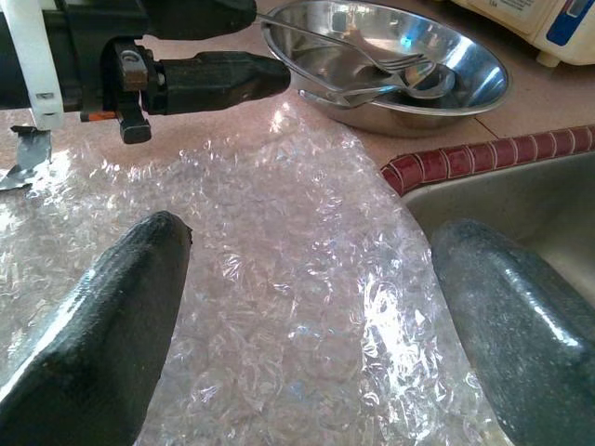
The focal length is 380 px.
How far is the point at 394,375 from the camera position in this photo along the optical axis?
10.4cm

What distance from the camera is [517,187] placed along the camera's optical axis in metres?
0.268

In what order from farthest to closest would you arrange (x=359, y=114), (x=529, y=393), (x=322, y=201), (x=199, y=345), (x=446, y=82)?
(x=446, y=82)
(x=359, y=114)
(x=322, y=201)
(x=199, y=345)
(x=529, y=393)

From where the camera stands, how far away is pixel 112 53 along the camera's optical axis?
0.453ft

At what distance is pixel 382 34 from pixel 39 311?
28.4 cm

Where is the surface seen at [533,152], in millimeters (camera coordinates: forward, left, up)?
(255, -165, 44)

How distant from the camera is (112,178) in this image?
0.155 m

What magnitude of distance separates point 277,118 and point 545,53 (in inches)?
10.79

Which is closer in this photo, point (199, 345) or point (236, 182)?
point (199, 345)

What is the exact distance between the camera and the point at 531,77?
32.2 centimetres

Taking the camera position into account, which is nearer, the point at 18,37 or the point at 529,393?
the point at 529,393

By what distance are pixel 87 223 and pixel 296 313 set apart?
8.1cm

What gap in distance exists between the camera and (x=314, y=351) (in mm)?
108

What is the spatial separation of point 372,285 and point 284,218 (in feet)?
0.140

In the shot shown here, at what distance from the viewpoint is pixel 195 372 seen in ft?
0.329

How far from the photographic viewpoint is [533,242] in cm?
35.0

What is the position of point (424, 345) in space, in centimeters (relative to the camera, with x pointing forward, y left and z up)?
(10.8, -3.8, -3.7)

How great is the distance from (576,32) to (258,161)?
0.946 ft

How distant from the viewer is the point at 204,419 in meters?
0.094

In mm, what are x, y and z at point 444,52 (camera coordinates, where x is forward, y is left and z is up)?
(278, -113, 123)

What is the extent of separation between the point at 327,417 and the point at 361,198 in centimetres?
8.8

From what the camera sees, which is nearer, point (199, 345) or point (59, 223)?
point (199, 345)

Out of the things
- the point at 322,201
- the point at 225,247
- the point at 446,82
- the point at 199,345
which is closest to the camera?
the point at 199,345
